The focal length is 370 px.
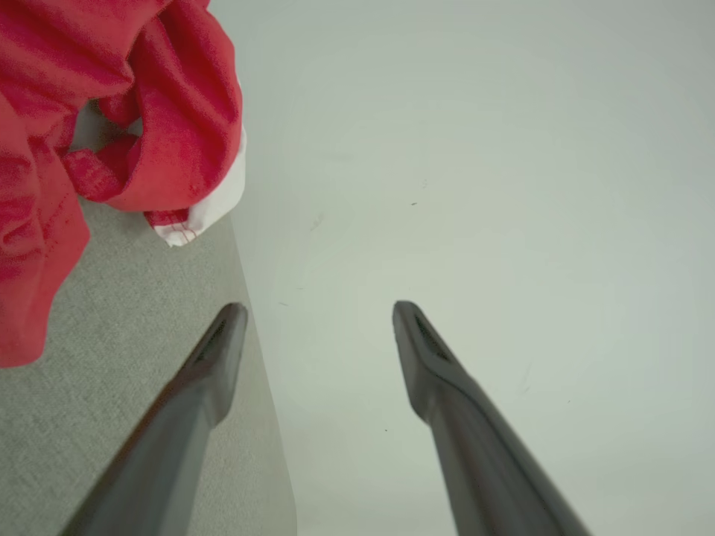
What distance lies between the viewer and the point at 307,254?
639mm

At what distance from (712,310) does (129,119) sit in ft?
3.291

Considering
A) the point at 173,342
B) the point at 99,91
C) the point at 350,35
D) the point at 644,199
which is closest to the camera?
the point at 99,91

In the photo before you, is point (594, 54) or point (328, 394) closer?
point (594, 54)

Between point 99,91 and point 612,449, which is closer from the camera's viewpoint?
point 99,91

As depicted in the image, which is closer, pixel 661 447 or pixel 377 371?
pixel 377 371

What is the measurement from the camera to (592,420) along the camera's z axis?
0.890 metres

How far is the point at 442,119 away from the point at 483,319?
1.248 ft

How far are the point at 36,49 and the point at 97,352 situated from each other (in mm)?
121

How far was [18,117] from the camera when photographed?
87mm

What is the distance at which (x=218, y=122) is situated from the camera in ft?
0.524

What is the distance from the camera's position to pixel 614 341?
0.779 meters

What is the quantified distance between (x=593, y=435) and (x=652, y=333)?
30.1cm

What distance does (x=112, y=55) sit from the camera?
0.316 ft

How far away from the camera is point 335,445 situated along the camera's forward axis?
88.5 cm

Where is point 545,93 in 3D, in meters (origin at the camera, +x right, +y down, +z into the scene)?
(0.263, -0.246, 0.553)

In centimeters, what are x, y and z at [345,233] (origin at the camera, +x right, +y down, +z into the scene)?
(-2.1, -5.8, 62.6)

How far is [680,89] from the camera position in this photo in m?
0.562

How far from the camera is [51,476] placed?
0.121 m

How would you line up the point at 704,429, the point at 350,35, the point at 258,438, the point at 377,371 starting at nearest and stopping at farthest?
1. the point at 258,438
2. the point at 350,35
3. the point at 377,371
4. the point at 704,429

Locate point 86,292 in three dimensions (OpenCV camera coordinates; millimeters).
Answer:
(-119, 11, 146)

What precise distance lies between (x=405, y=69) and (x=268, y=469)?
1.899 feet

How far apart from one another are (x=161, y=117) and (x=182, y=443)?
0.144 metres
